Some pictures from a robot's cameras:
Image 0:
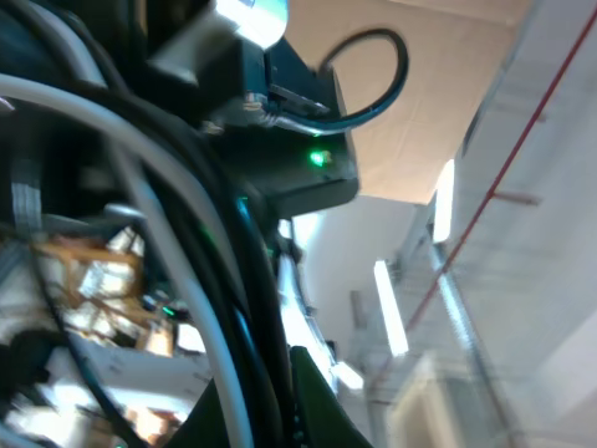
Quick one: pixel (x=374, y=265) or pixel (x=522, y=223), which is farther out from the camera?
pixel (x=374, y=265)

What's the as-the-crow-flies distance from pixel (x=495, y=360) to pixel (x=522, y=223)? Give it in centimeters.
104 centimeters

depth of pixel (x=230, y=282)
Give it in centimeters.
7 centimeters

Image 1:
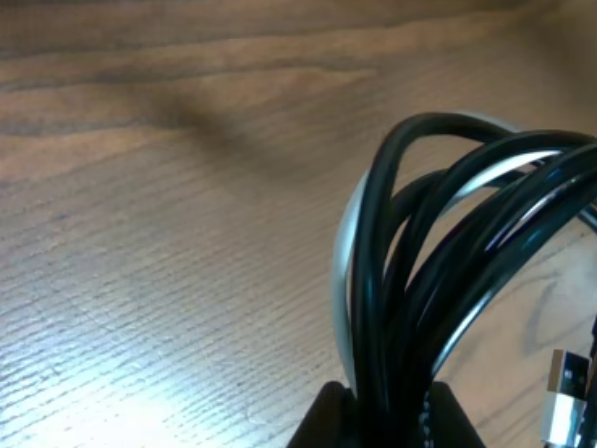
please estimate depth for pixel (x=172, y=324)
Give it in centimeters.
24 centimeters

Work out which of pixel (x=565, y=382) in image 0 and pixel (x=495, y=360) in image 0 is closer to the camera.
pixel (x=565, y=382) in image 0

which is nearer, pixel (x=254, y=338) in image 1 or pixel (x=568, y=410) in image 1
pixel (x=568, y=410) in image 1

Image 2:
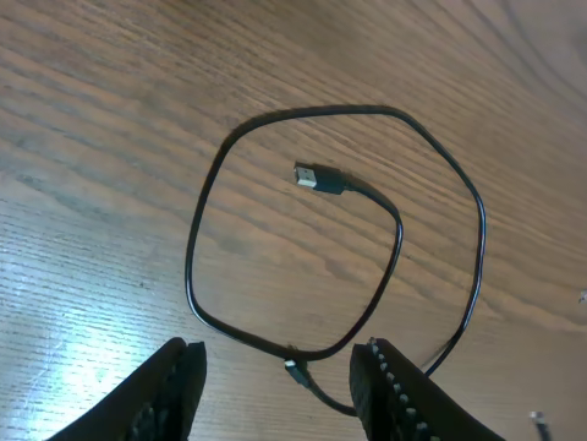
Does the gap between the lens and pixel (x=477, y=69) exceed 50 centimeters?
nope

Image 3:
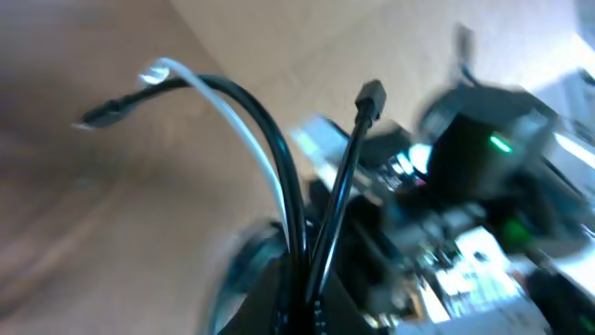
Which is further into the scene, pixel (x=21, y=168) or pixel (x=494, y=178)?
pixel (x=21, y=168)

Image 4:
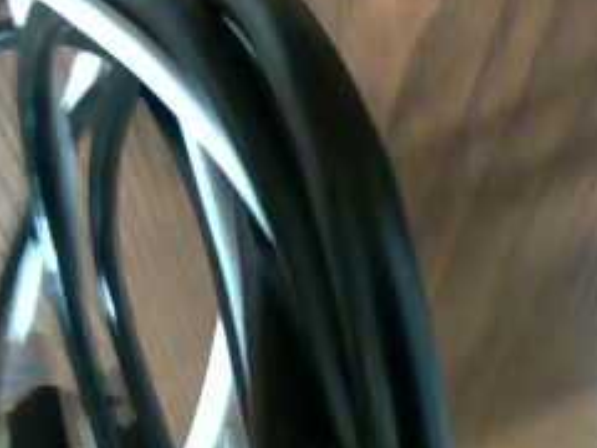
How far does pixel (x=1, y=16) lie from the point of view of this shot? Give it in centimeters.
16 centimeters

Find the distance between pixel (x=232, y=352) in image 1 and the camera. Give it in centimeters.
26 centimeters

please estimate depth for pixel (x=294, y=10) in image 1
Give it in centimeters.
25 centimeters

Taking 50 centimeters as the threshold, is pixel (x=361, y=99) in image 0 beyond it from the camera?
yep

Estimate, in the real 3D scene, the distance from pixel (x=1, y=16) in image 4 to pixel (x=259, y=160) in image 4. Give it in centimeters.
11 centimeters

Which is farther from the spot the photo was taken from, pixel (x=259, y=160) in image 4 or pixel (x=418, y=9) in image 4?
pixel (x=418, y=9) in image 4

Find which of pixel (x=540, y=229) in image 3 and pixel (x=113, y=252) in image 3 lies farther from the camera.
pixel (x=113, y=252) in image 3

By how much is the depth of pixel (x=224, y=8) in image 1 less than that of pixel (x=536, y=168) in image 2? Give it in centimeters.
11 centimeters

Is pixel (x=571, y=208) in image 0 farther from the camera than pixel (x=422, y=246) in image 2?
yep

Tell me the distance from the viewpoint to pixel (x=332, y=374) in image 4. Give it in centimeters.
7 centimeters

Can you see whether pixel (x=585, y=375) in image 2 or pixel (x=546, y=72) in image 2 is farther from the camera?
pixel (x=585, y=375) in image 2

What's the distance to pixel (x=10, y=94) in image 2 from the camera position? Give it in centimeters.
19 centimeters

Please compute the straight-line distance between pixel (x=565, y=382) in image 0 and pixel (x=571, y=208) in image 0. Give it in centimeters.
107 centimeters

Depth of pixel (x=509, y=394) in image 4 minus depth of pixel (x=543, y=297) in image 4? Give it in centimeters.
7 centimeters

